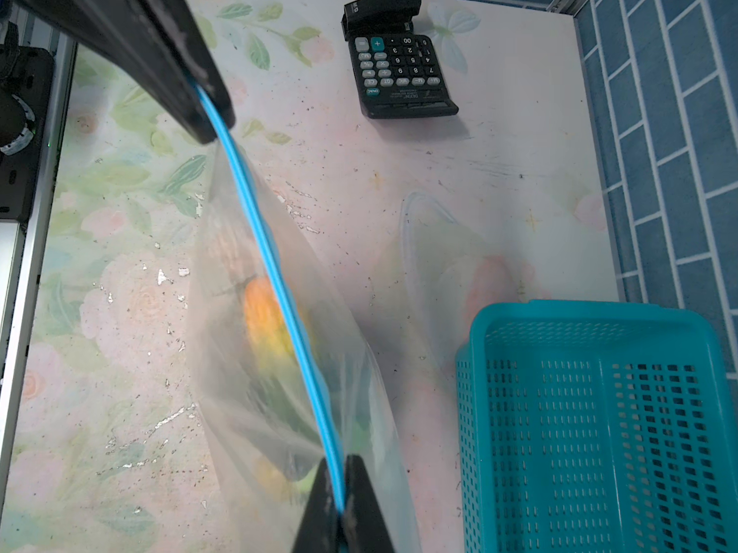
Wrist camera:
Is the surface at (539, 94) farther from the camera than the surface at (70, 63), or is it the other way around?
the surface at (539, 94)

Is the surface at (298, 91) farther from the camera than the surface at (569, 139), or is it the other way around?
the surface at (569, 139)

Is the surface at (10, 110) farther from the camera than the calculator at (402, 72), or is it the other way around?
the calculator at (402, 72)

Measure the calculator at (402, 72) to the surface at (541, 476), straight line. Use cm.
about 49.6 centimeters

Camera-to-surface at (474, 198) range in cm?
about 46.5 centimeters

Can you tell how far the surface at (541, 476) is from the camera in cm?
about 40.3 centimeters

